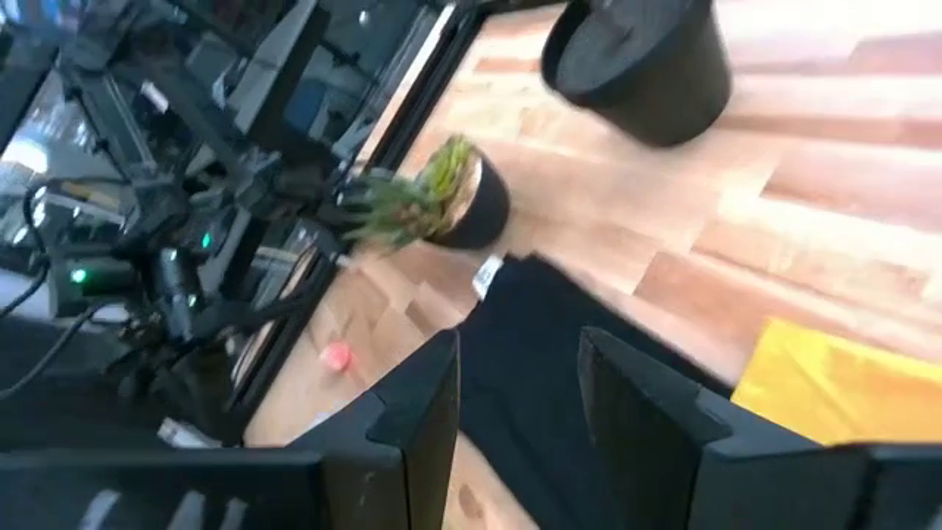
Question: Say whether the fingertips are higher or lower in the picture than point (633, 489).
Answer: higher

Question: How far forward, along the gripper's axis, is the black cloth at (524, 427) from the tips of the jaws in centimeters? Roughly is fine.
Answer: 18

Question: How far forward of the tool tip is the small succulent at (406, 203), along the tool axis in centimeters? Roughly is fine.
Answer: 33

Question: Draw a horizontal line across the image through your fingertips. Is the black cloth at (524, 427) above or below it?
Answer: below

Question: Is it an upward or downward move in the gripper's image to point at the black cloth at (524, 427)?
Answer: down

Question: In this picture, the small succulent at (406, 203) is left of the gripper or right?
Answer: left

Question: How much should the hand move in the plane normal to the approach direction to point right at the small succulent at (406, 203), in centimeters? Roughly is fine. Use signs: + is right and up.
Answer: [-8, -4]

